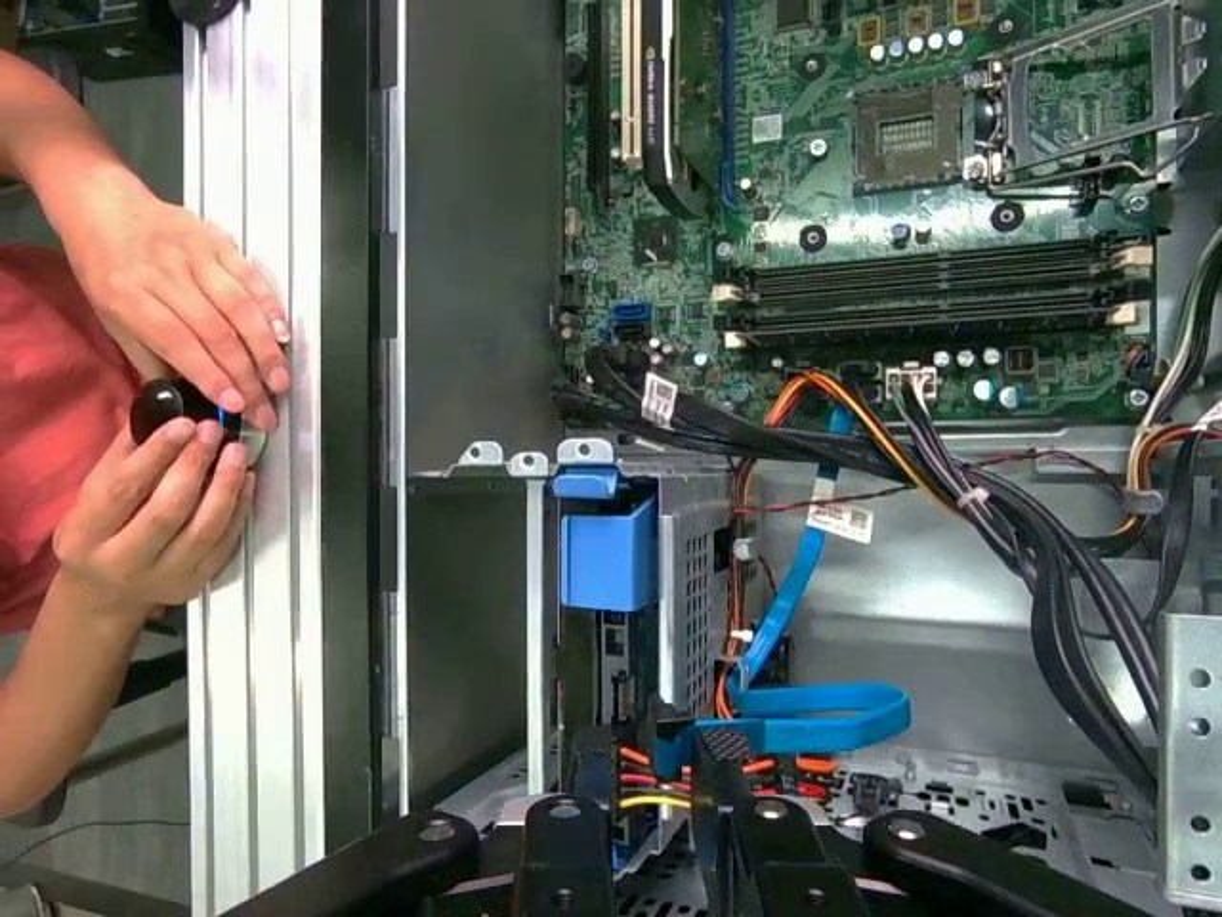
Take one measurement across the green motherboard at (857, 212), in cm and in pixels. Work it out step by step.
Actual size: about 24.5 cm
Opposite edges: (566, 212), (1159, 212)
Size in pixels = 1159 - 566 = 593 px
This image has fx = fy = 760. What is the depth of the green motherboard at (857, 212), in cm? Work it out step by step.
Depth = focal length * actual size / size in pixels = 760 * 24.5 / 593 = 31.4 cm
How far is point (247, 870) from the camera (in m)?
0.487
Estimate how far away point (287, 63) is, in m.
0.475
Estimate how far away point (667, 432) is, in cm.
29.2
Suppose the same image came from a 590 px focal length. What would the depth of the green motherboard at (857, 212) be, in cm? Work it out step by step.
Depth = focal length * actual size / size in pixels = 590 * 24.5 / 593 = 24.4 cm
